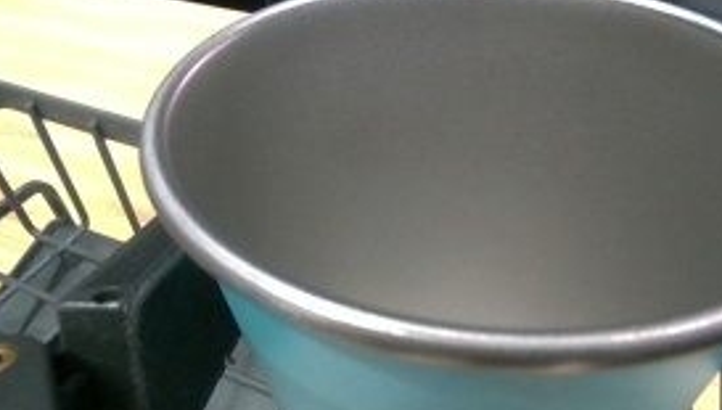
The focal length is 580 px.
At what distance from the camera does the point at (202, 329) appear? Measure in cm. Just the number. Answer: 8.2
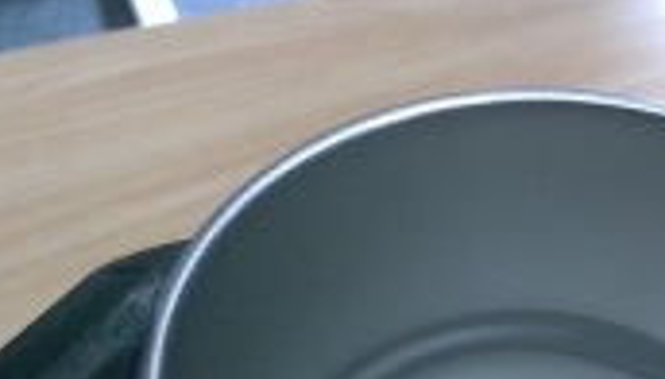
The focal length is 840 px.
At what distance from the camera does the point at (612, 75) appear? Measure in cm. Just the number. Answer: 33.9
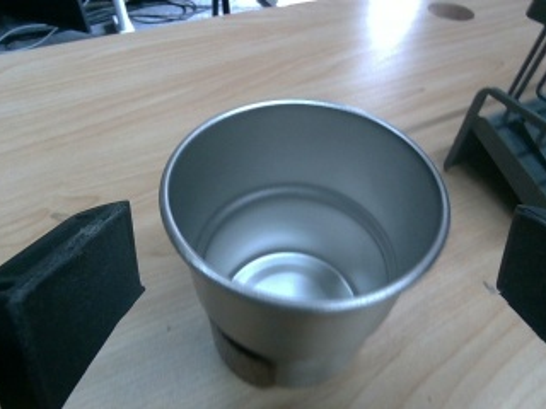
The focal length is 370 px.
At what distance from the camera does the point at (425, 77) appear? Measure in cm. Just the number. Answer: 30.2
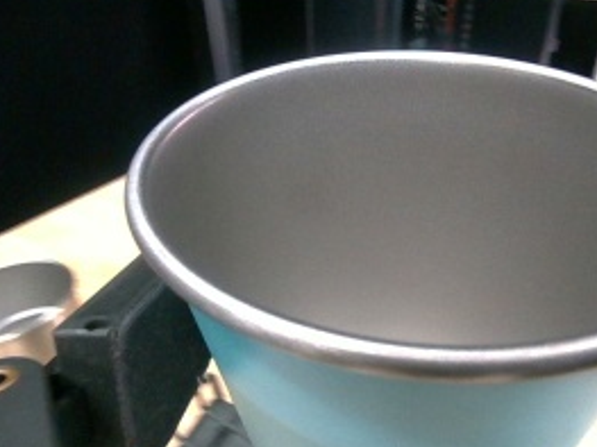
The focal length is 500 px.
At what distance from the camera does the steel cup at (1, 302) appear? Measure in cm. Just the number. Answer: 34.4
